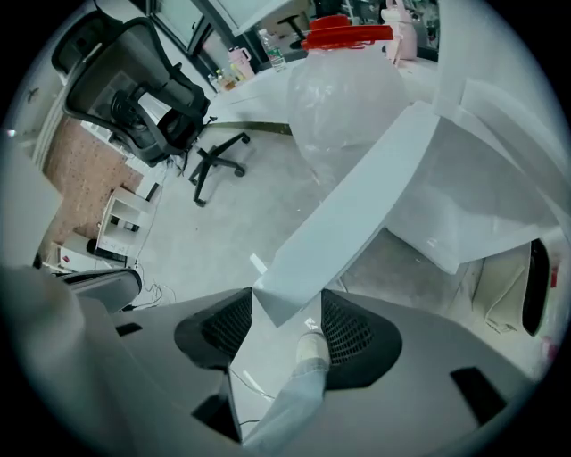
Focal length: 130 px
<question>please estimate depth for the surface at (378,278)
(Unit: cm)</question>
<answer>36.2 centimeters</answer>
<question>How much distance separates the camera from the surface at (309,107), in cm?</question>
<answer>16.3 centimeters</answer>
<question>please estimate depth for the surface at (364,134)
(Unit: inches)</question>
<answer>6.4 inches</answer>
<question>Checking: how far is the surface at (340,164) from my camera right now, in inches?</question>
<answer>9.1 inches</answer>
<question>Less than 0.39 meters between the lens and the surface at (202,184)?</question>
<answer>no</answer>
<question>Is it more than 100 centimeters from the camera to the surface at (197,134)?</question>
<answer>no</answer>
